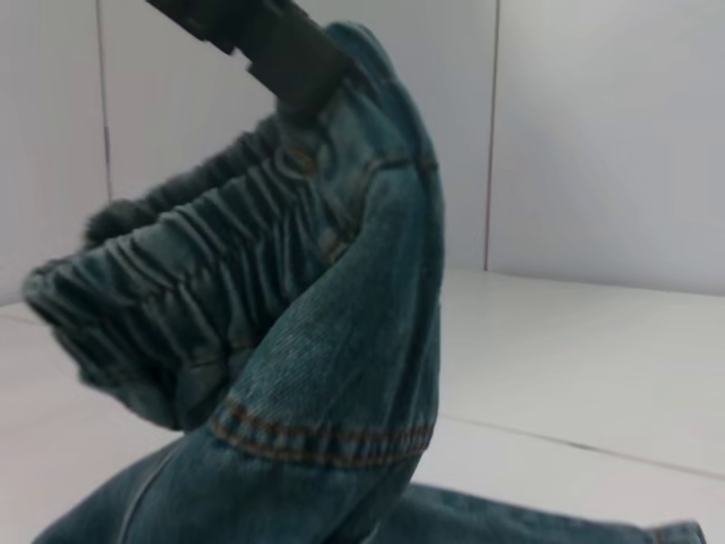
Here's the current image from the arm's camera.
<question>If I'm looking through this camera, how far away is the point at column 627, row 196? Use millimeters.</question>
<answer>955 millimeters</answer>
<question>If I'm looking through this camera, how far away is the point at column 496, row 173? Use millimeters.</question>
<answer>1048 millimeters</answer>
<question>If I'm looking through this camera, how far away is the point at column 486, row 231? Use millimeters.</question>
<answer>1071 millimeters</answer>
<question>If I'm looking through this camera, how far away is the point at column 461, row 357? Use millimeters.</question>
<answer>637 millimeters</answer>
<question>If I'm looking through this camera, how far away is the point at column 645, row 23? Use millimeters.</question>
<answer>913 millimeters</answer>
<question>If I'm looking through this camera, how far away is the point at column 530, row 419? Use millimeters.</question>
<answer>487 millimeters</answer>
